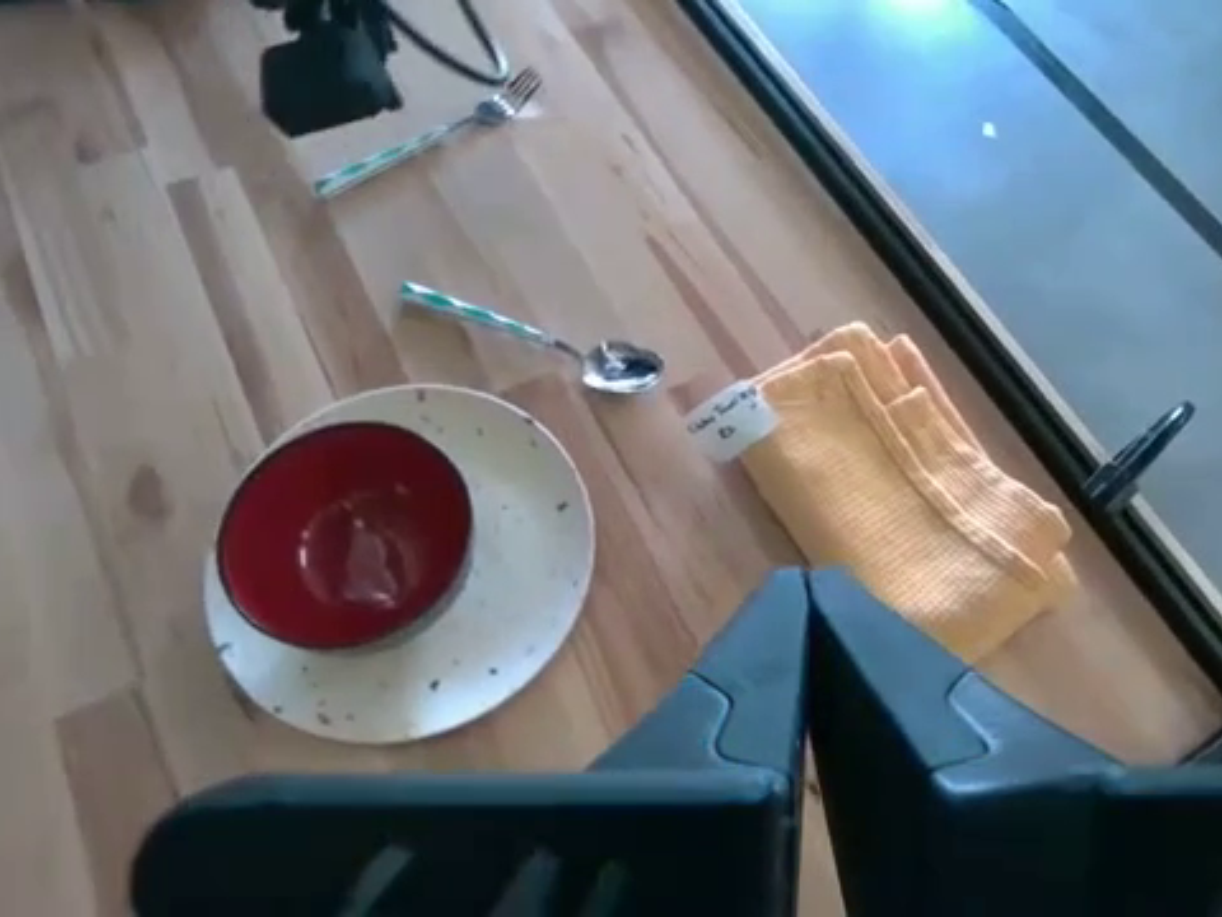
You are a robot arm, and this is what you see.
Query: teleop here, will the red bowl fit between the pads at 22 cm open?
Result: yes
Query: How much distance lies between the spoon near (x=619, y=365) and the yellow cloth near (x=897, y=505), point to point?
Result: 19.1 cm
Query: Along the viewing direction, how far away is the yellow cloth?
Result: 47.0 cm
